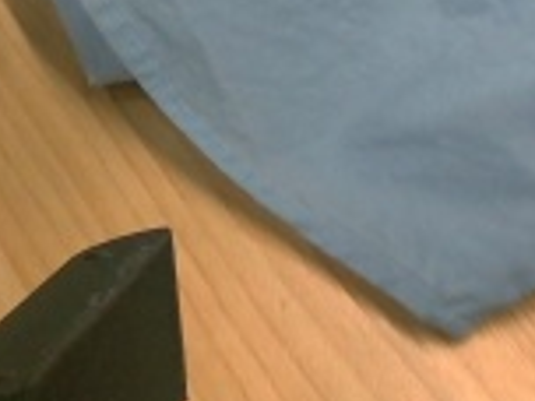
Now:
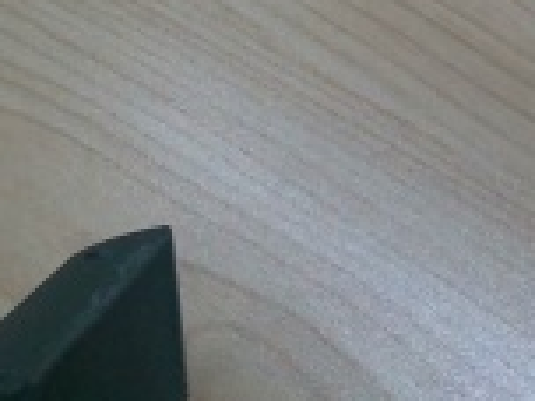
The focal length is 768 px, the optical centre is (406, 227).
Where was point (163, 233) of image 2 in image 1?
on the gripper
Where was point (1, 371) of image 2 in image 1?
on the gripper
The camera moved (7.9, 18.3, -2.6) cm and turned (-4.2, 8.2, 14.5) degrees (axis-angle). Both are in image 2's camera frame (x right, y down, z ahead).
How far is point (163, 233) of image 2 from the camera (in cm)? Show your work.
Same point in image 1: it moves with the camera, so can't triangulate
Depth by eye: about 8.6 cm
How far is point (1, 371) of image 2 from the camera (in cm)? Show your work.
Same point in image 1: it moves with the camera, so can't triangulate
Depth by eye: about 6.2 cm
